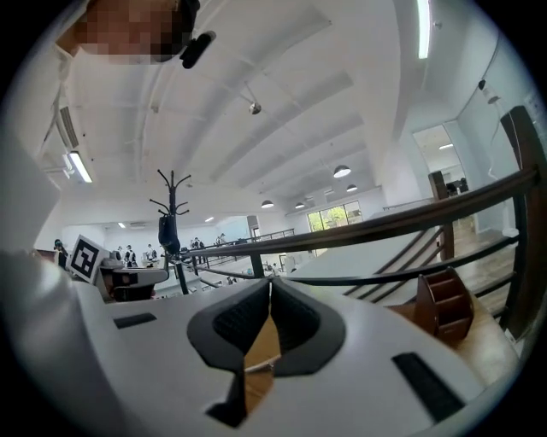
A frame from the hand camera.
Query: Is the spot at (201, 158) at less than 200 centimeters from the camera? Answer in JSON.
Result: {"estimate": false}
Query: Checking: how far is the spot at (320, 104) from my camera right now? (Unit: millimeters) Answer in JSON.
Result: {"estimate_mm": 2456}
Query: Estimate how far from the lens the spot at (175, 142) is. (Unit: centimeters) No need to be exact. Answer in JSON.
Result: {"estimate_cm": 259}
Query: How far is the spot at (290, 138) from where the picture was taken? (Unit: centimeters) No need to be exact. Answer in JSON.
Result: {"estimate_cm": 364}
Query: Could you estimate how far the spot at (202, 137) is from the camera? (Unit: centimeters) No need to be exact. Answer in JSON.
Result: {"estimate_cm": 277}
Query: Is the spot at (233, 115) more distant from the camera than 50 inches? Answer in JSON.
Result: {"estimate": true}
